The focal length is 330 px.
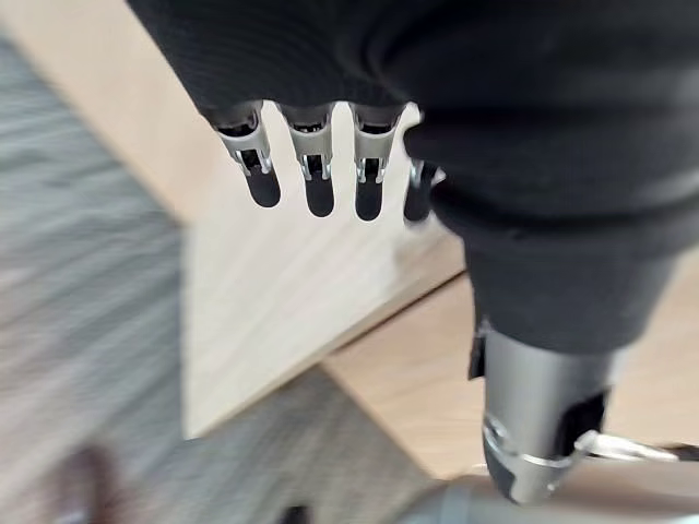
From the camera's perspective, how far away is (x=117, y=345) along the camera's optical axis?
1.778 feet

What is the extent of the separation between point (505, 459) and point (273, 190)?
0.495ft

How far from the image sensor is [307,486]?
57.9 centimetres

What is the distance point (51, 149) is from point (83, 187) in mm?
106

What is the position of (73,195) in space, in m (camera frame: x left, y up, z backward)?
(0.542, 0.143, -0.625)

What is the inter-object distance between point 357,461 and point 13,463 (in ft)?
1.697

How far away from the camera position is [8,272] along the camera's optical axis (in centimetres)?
51.5

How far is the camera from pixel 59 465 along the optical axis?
442mm

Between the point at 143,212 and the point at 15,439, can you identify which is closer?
the point at 15,439

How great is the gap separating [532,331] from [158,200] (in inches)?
32.04

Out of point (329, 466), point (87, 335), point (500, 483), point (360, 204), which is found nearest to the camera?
point (500, 483)

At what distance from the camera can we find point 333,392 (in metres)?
0.695

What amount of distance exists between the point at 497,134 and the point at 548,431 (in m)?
0.086

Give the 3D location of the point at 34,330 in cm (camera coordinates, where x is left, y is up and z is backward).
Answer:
(49.4, -9.0, -49.9)

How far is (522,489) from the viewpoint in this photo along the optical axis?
11.2 cm

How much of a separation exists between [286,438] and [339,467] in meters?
0.118

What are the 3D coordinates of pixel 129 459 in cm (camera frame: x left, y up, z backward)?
(33.7, -27.5, -48.2)

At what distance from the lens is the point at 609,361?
6.2cm

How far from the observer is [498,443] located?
107 millimetres

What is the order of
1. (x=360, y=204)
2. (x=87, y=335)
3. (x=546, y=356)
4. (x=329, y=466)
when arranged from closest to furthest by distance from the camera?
(x=546, y=356) → (x=360, y=204) → (x=87, y=335) → (x=329, y=466)

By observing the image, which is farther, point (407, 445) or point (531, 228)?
point (407, 445)

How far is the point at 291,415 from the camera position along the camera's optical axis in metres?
0.625
